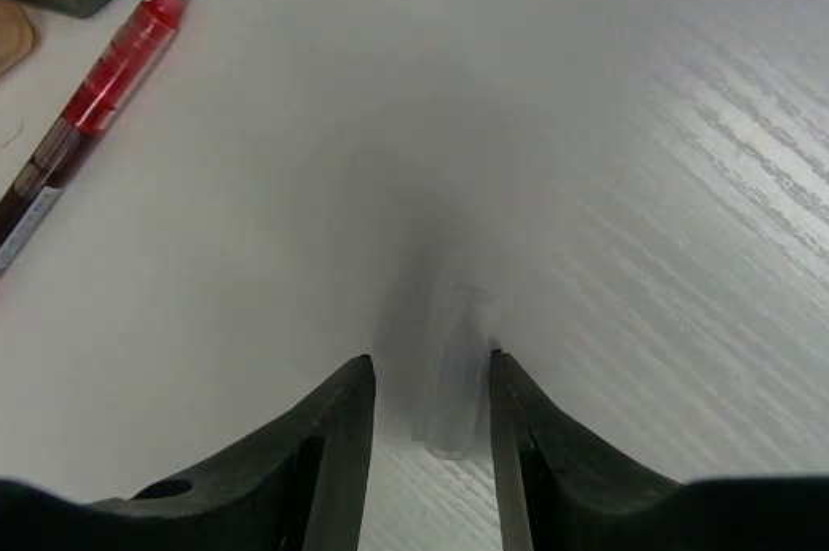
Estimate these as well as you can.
Question: How much do the fingers need to go left or right to get in line with the red pen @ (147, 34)? In metres, please. Tell me briefly.
Answer: Around 0.065 metres left.

Question: How far is the red pen in front of your fingers, counting only the direction they point? In metres, please. Tell me briefly.
Answer: 0.057 metres more.

